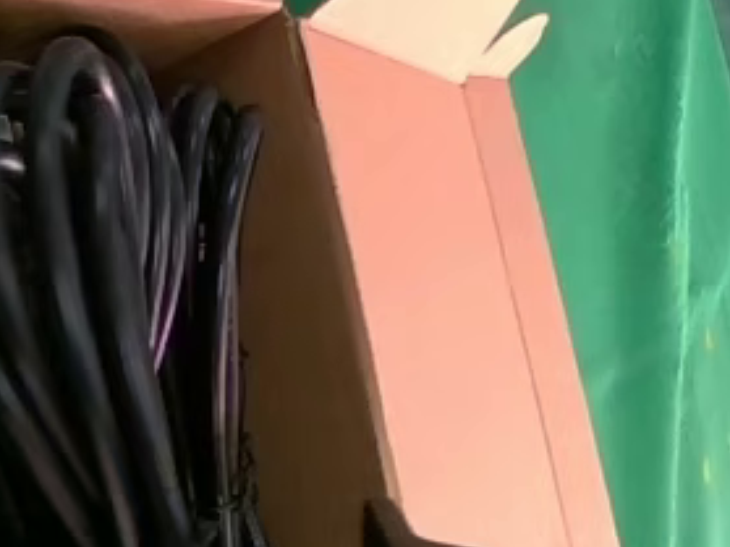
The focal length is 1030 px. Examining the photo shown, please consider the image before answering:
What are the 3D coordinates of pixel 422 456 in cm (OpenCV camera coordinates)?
(1.4, 4.8, 28.6)

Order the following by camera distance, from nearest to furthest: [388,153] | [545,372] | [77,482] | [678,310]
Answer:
[77,482]
[388,153]
[545,372]
[678,310]

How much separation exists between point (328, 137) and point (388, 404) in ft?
0.223

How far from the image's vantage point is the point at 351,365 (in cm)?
25.6

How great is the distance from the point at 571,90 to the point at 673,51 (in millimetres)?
170

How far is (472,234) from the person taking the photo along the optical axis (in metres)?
0.389

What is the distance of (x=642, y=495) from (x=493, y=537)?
0.198m

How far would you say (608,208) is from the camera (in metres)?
0.549

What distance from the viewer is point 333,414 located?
259 millimetres

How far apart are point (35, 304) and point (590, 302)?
38.1 centimetres

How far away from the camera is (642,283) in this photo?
564 millimetres

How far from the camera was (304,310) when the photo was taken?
258 mm

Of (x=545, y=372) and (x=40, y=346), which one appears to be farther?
(x=545, y=372)

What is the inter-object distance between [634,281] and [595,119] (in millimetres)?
86

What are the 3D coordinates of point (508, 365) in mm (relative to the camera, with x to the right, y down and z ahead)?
(52, 33, 402)

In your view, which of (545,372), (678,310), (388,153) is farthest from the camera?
(678,310)

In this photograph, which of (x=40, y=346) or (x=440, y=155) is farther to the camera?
(x=440, y=155)

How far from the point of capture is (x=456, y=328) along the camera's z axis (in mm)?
342

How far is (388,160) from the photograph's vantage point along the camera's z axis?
0.994 ft

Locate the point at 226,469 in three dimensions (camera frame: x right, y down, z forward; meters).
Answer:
(-0.030, 0.042, 0.225)

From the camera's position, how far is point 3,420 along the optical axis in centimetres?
15.8

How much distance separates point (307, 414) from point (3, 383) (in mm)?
112

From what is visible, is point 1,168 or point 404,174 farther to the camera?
point 404,174
